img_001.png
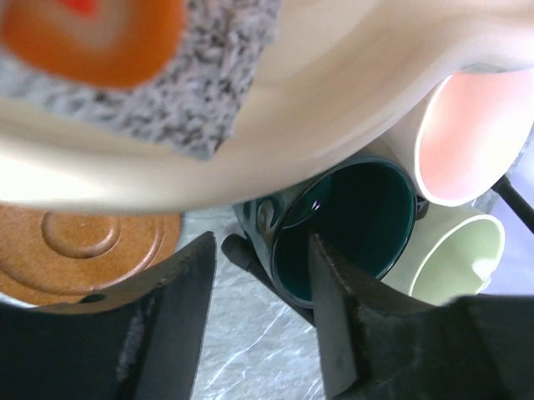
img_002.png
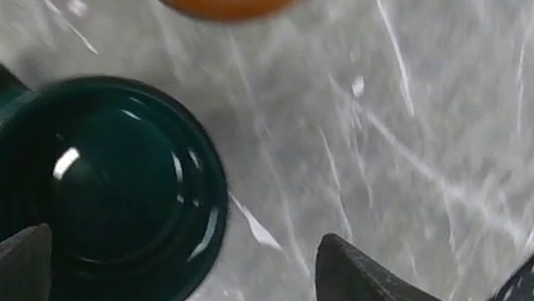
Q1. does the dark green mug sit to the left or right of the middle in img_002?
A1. left

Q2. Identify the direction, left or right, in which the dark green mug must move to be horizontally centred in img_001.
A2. left

